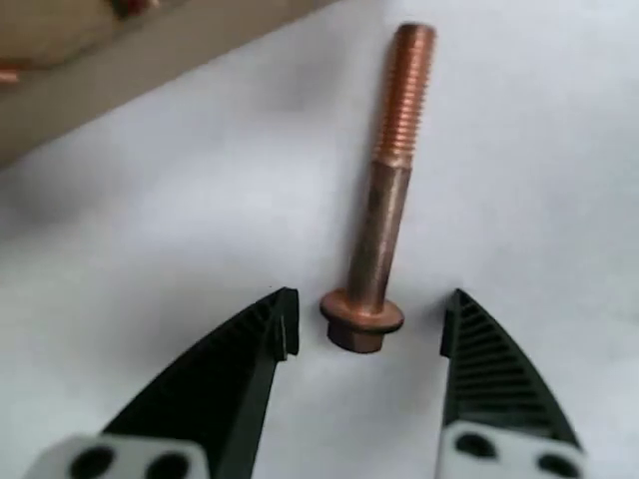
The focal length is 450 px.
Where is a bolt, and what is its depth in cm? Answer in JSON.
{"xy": [391, 191], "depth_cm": 12.1}
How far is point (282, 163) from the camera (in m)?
0.127
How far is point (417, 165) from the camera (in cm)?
12.6
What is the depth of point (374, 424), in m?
0.147
